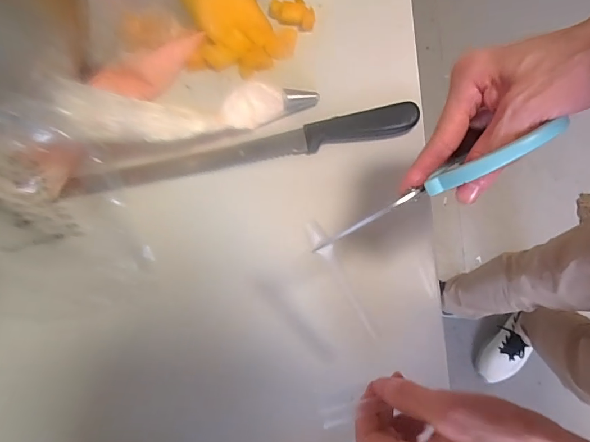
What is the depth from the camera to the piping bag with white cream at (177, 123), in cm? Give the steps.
Edges: (51, 104), (315, 104)
Physical size across the line of sight: about 25.3 cm
Apparent size = 315 - 51 = 264 px
Focal length: about 410 px
Distance = focal length * physical size / apparent size = 410 * 25.3 / 264 = 39.3 cm
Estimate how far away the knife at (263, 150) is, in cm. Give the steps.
Edges: (66, 192), (419, 115)
Physical size across the line of sight: about 36.9 cm
Apparent size = sqrt((419 - 66)^2 + (192 - 115)^2) = 361 px
Distance = focal length * physical size / apparent size = 410 * 36.9 / 361 = 41.9 cm
